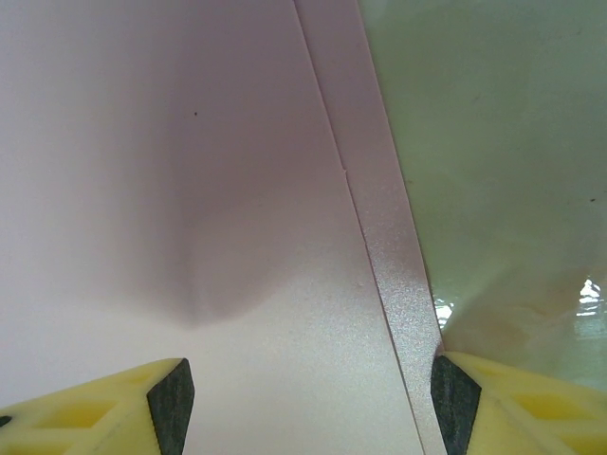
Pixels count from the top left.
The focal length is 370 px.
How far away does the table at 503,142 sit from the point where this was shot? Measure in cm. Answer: 6.8 cm
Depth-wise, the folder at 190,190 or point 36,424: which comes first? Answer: Point 36,424
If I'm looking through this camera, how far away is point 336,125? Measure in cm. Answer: 7.6 cm
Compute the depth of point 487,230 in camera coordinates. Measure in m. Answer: 0.075 m
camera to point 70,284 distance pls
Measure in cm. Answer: 12.6 cm
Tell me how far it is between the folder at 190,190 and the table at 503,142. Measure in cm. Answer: 7.2 cm
